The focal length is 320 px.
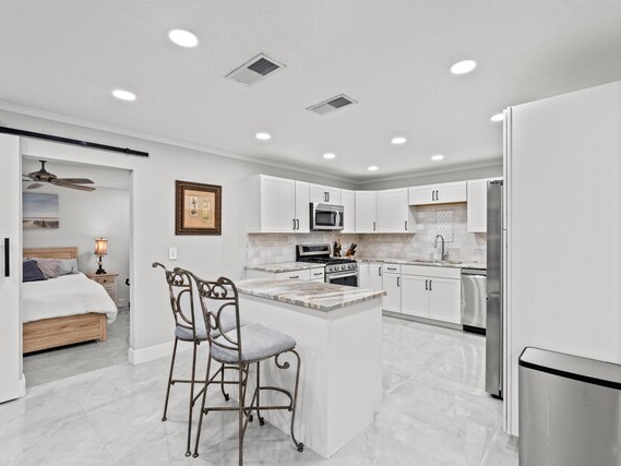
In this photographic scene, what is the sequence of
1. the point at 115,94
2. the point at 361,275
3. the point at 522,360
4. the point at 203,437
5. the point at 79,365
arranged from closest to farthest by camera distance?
1. the point at 522,360
2. the point at 203,437
3. the point at 115,94
4. the point at 79,365
5. the point at 361,275

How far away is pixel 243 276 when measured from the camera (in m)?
4.40

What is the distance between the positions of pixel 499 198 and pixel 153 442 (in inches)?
118

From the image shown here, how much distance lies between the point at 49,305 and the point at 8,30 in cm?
314

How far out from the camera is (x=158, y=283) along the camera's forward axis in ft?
11.8

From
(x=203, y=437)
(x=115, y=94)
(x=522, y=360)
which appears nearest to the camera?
(x=522, y=360)

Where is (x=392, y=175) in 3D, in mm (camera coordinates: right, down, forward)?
(1456, -1024, 5662)

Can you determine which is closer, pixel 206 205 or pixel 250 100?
pixel 250 100

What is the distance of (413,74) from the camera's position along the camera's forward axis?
2105 mm

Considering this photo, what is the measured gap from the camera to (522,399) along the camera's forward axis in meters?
1.63

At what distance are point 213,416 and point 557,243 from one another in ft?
8.18

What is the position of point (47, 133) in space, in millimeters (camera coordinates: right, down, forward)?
(-2318, -877, 2919)

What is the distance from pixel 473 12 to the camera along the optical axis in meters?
1.50

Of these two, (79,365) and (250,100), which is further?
(79,365)

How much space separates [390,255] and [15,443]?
5.13 metres

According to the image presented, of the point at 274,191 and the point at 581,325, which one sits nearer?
the point at 581,325

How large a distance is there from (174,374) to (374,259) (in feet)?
11.7

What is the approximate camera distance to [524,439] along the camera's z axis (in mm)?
1602

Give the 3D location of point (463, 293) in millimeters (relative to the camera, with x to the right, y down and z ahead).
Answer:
(2073, 812, 4303)

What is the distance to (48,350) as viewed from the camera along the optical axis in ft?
12.8

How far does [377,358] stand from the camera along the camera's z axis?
88.5 inches

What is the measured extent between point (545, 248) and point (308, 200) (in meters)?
3.49

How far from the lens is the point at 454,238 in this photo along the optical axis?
5065 millimetres
